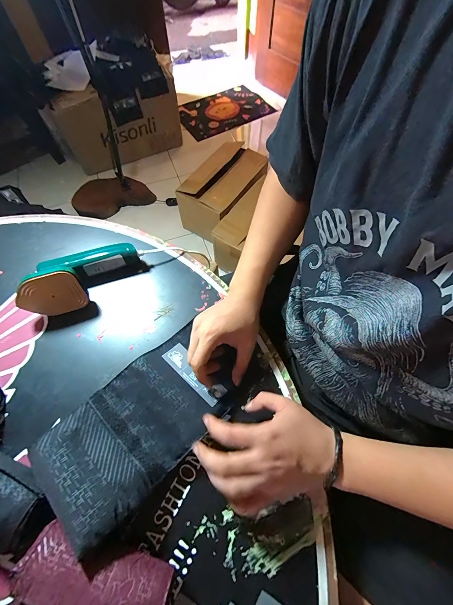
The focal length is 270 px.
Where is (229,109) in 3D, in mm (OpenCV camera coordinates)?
(21, -1171, 1597)

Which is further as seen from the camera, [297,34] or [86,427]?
[297,34]

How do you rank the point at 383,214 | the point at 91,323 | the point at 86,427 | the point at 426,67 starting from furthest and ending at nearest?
the point at 91,323
the point at 86,427
the point at 383,214
the point at 426,67

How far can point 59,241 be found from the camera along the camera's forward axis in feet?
1.72

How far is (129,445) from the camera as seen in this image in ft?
1.13

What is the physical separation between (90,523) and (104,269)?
347 millimetres

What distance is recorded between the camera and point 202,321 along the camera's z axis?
0.38 m

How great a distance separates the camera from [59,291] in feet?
1.39

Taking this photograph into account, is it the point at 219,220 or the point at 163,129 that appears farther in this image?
the point at 163,129

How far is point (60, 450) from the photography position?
1.067 feet

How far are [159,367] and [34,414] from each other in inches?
7.28

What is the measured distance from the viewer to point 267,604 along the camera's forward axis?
302 millimetres

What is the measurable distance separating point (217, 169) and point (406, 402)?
40.40 inches

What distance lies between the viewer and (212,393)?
1.275ft

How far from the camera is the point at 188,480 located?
0.35m

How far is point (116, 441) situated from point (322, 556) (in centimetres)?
27.5

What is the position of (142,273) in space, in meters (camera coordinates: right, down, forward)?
(-0.154, -0.054, 0.495)

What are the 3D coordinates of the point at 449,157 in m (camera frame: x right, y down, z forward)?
(0.142, -0.092, 0.166)

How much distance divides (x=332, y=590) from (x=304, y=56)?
1.811 ft

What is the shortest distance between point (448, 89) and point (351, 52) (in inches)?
3.06

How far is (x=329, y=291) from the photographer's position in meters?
0.34

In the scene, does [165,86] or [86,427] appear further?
[165,86]

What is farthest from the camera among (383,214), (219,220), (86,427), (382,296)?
(219,220)
